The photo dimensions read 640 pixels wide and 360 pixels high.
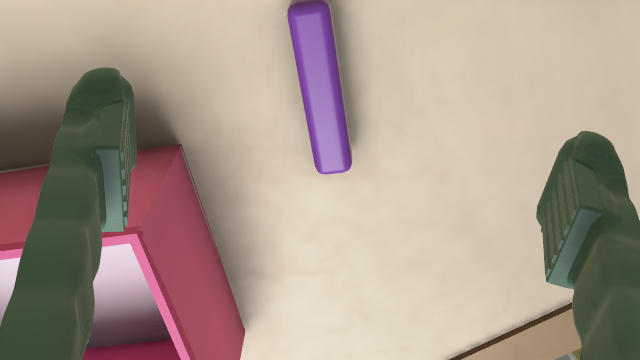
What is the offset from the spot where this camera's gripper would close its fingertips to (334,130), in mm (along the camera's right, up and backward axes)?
(0, 17, -139)

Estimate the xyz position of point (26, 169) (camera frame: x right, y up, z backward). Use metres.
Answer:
(-0.181, 0.006, -0.355)

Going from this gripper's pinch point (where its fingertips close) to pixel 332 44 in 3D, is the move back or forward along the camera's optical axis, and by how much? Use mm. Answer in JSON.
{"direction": "forward", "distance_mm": 116}

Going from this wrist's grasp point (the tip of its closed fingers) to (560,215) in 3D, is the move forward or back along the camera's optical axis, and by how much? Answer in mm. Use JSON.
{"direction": "back", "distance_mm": 21}

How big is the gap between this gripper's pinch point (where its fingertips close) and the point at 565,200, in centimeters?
6.4

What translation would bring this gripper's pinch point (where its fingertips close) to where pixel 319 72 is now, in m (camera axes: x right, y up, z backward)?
(-0.008, 0.045, -0.121)

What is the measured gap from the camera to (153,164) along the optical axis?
0.330 m

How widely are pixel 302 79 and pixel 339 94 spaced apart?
0.021 m

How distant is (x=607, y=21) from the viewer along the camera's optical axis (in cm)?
30.2

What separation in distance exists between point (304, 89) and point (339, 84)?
0.019 m

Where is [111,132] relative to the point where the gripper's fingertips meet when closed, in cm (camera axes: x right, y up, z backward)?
(-5.8, 0.1, 3.7)

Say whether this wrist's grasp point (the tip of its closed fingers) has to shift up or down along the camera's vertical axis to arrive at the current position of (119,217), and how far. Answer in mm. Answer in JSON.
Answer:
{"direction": "down", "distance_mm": 20}

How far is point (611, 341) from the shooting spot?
10.9 centimetres

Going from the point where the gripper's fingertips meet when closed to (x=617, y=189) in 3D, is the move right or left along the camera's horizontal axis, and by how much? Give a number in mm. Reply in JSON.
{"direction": "right", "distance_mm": 72}

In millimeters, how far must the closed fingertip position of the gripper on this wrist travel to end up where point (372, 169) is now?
178

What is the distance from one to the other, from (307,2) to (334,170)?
0.095 m

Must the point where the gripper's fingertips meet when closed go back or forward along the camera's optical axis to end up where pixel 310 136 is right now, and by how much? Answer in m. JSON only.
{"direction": "forward", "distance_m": 0.144}

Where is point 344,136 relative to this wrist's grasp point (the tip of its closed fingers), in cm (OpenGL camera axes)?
(0.6, 1.4, -14.2)

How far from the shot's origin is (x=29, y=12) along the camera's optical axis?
0.308 meters

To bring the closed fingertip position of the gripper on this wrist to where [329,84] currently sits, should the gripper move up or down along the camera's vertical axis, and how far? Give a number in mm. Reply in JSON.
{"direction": "up", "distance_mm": 40}
